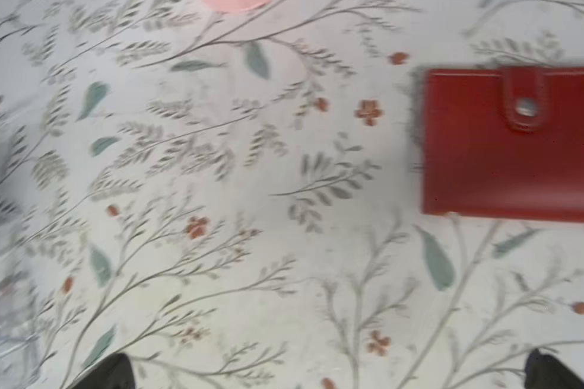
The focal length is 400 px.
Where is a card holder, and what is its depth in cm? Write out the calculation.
Pixel: (533, 144)
Edge pixels: (533, 220), (535, 65)
Apparent size = √((535 − 533)² + (220 − 65)²) = 155 px
Actual size ≈ 7.7 cm
Distance from the camera = focal length × actual size ÷ apparent size = 400 × 7.7 ÷ 155 = 19.9 cm
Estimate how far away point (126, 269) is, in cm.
25.4
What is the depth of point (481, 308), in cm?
20.7
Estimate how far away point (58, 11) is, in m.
0.337
